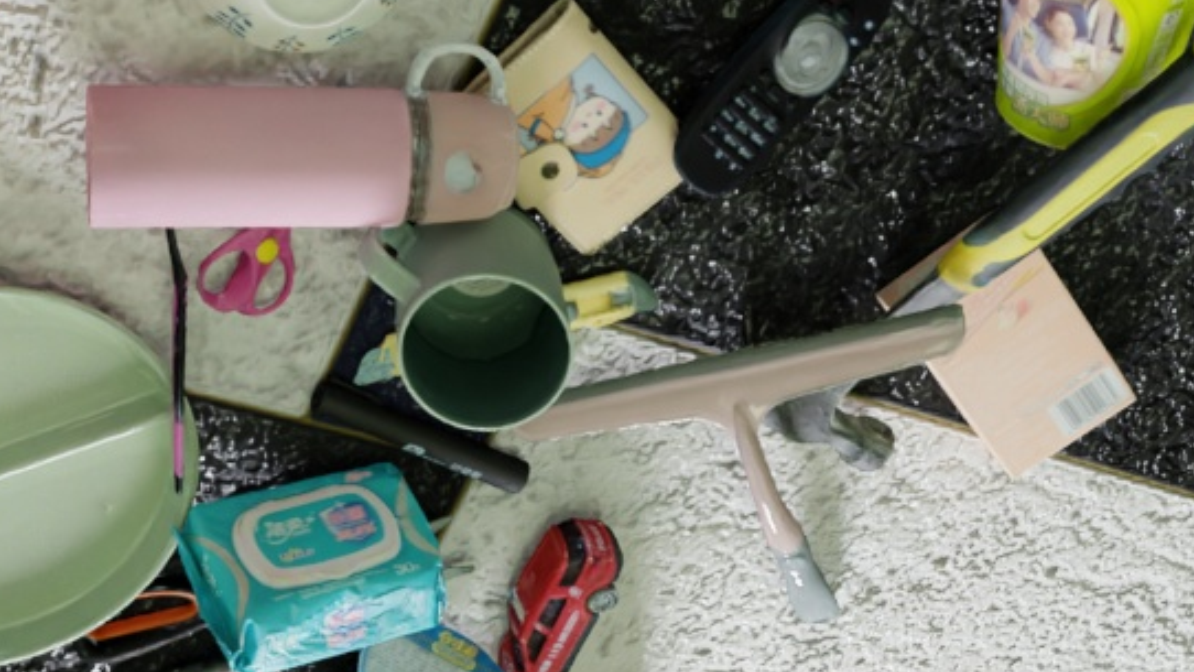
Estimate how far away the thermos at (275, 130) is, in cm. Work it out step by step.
Edges: (85, 163), (516, 128)
Real span parallel to the image plane: about 19.9 cm
Span in the image = sqrt((516 - 85)^2 + (163 - 128)^2) = 432 px
Focal length: about 2020 px
Depth = focal length * real span / span in the image = 2020 * 19.9 / 432 = 93.1 cm
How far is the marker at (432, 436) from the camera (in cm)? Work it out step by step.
Edges: (312, 395), (528, 478)
Real span parallel to the image plane: about 12.4 cm
Span in the image = sqrt((528 - 312)^2 + (478 - 395)^2) = 231 px
Depth = focal length * real span / span in the image = 2020 * 12.4 / 231 = 108.4 cm
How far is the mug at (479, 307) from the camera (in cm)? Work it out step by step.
Edges: (448, 222), (506, 429)
Real span parallel to the image plane: about 10.4 cm
Span in the image = sqrt((506 - 448)^2 + (429 - 222)^2) = 215 px
Depth = focal length * real span / span in the image = 2020 * 10.4 / 215 = 97.7 cm
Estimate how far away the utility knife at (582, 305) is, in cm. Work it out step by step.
Edges: (357, 368), (652, 288)
Real span parallel to the image plane: about 16.0 cm
Span in the image = sqrt((652 - 357)^2 + (368 - 288)^2) = 306 px
Depth = focal length * real span / span in the image = 2020 * 16.0 / 306 = 105.6 cm
